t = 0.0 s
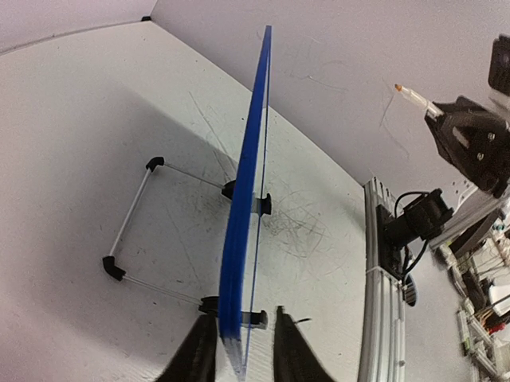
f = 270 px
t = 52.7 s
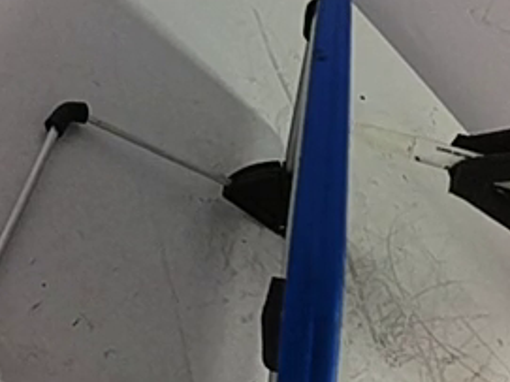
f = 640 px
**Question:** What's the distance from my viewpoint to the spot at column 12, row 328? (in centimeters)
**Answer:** 24.0 cm.

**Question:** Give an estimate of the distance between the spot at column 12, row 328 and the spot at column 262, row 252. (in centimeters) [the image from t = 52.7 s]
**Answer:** 15.2 cm.

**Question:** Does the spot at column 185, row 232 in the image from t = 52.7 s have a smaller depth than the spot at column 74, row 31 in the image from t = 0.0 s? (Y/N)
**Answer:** Y.

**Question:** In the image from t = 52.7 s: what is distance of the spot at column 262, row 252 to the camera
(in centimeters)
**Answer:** 35.2 cm.

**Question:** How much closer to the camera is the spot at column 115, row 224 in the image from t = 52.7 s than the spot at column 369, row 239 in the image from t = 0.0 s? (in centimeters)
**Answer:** 22.0 cm.

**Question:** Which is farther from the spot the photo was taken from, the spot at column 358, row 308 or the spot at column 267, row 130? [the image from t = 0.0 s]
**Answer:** The spot at column 267, row 130.

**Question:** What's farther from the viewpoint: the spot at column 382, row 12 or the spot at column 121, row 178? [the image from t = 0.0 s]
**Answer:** The spot at column 382, row 12.

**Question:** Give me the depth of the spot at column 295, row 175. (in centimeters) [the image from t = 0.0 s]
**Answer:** 49.8 cm.

